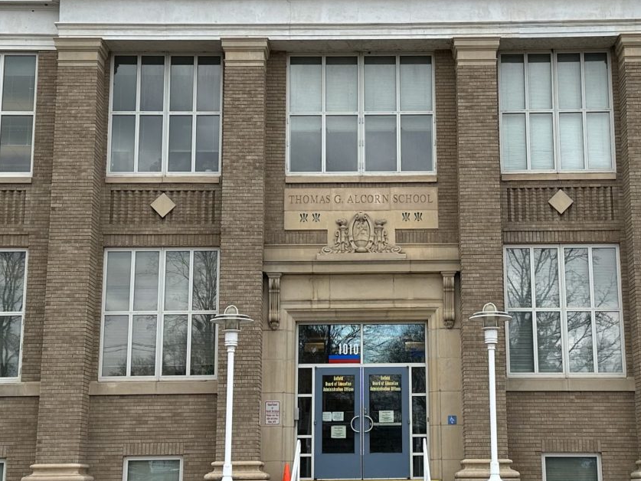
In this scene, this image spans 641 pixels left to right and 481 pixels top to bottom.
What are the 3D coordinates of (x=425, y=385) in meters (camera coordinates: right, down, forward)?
(1.91, 2.64, 20.10)

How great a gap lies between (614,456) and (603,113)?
6.42m

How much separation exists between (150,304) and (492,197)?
6583mm

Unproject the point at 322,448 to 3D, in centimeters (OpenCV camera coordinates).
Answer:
(3, 372, 1982)

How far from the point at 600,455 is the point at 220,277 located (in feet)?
24.3

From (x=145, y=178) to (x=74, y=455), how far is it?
5.20m

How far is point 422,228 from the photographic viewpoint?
2042 cm

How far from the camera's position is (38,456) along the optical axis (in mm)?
19290

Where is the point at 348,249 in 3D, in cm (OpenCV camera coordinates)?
(51, 16, 2030)

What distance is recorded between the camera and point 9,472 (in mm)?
19743

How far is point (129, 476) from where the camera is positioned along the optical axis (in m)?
19.9

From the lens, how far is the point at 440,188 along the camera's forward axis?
2062 centimetres

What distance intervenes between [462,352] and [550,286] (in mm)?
2238

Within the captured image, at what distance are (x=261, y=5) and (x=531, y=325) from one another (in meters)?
7.80

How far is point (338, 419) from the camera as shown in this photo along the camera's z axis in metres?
19.9

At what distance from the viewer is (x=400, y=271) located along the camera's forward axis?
66.2ft

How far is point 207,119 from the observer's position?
21.3 metres

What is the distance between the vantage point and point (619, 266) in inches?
792
